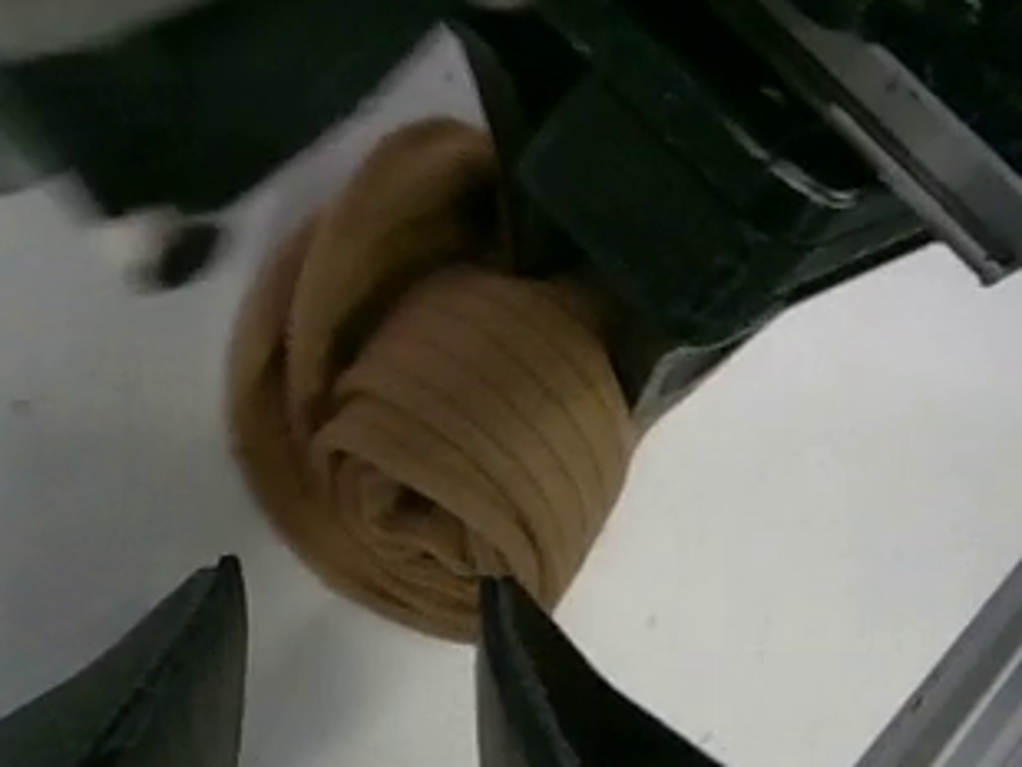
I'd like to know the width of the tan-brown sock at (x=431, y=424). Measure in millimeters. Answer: Somewhere near 62 millimeters.
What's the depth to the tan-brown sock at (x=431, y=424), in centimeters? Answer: Looks like 18.1 centimeters.
